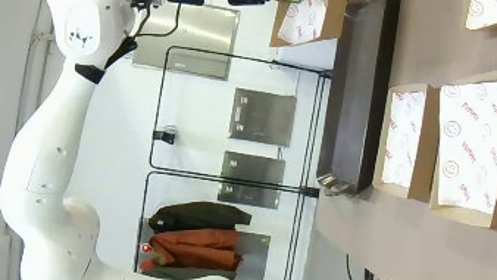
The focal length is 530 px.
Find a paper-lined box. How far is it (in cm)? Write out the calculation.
Pixel: (406, 156)
Endpoints: (400, 197), (418, 86)
Size in pixels = √((418 - 400)² + (197 - 86)²) = 112 px
Actual size ≈ 14.7 cm
Distance = focal length · actual size / size in pixels = 530 · 14.7 / 112 = 69.6 cm
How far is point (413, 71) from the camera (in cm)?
73.6
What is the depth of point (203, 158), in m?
4.319
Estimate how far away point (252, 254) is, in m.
4.387
